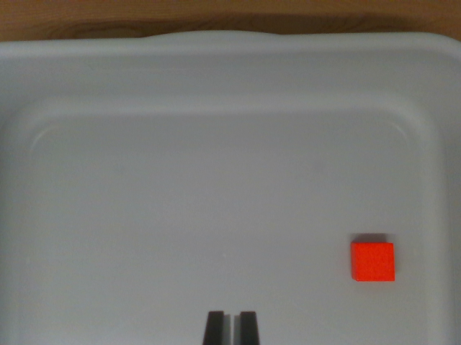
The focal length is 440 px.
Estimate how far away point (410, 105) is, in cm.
53.7
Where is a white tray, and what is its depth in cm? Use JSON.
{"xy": [230, 65], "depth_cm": 48.2}
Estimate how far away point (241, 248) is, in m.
0.534
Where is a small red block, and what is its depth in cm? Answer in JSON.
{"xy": [372, 261], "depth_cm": 51.0}
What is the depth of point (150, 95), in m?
0.536
